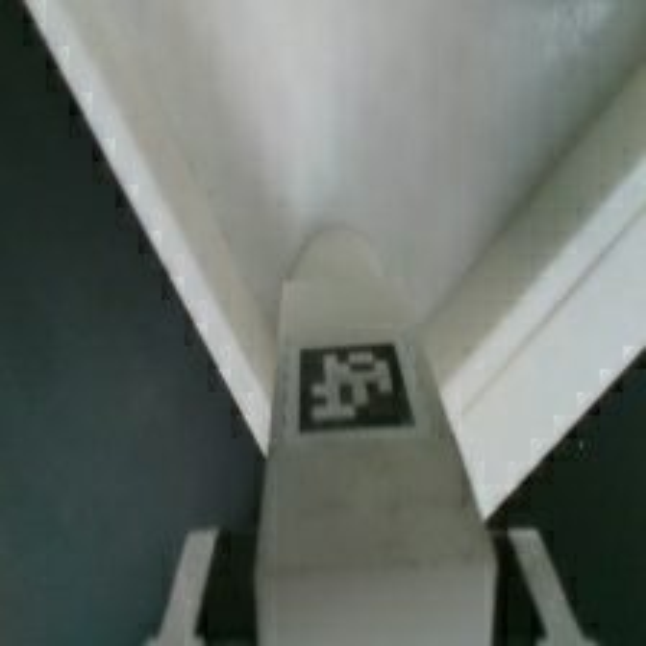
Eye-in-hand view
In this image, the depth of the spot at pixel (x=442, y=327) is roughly 13.8cm.
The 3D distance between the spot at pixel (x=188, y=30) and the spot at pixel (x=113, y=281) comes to 4.9cm.
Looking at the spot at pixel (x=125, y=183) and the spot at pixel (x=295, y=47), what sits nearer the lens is the spot at pixel (x=125, y=183).
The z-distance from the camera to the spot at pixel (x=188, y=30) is 12.5cm.
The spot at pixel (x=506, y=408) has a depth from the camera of 12.5cm.
